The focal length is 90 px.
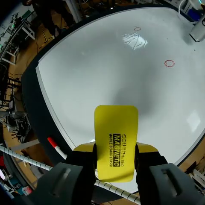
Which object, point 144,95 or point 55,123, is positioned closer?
point 144,95

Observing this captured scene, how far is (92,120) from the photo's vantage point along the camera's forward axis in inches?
8.26

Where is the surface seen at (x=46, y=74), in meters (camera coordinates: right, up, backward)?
(-0.195, 0.093, -0.254)

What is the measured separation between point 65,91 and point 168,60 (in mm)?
304

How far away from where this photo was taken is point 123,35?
0.717 ft

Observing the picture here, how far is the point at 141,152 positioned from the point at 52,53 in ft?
1.23

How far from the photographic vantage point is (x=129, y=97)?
0.20 metres

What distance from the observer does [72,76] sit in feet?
0.76

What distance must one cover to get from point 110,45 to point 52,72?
7.81 inches

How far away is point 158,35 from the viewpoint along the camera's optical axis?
0.651 ft

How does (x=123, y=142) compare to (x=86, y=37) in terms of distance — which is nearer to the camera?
(x=123, y=142)

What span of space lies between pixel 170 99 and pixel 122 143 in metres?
0.18

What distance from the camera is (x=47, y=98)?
0.24m

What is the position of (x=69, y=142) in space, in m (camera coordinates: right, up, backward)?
(-0.092, -0.107, -0.216)

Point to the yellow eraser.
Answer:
(115, 137)

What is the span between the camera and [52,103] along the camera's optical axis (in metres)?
0.24

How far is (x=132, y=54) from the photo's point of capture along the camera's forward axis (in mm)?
208

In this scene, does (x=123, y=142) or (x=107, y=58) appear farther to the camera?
(x=107, y=58)
